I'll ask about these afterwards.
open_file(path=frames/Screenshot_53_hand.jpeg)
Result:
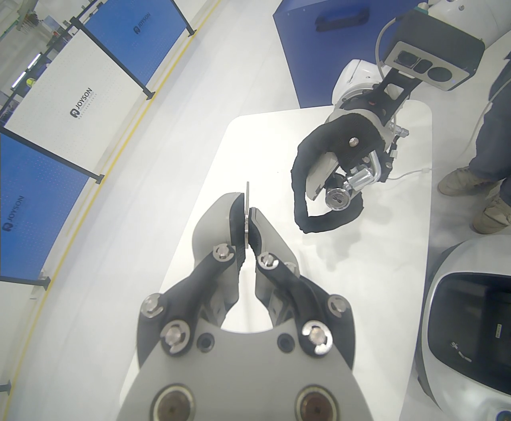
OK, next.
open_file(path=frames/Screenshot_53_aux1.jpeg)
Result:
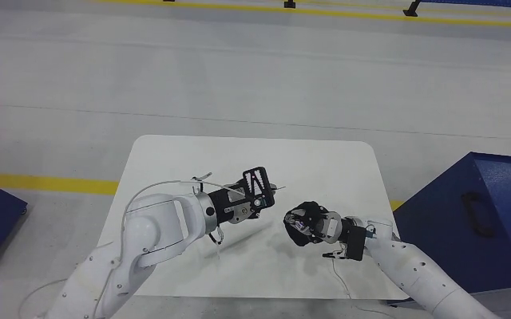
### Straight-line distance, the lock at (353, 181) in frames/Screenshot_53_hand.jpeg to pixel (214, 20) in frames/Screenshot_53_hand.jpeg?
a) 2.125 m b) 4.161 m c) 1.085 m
b)

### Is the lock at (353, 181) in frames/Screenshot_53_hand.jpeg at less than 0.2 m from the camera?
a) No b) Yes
b)

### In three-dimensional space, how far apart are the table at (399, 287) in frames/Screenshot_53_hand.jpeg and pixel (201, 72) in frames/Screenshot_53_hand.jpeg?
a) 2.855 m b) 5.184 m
a)

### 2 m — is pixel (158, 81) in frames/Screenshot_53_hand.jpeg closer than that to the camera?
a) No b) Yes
a)

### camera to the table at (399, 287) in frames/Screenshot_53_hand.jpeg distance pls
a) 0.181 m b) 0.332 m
b)

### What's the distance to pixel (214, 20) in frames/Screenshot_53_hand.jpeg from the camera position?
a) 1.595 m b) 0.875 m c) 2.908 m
c)

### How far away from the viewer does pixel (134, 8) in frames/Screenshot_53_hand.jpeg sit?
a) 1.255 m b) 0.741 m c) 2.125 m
c)

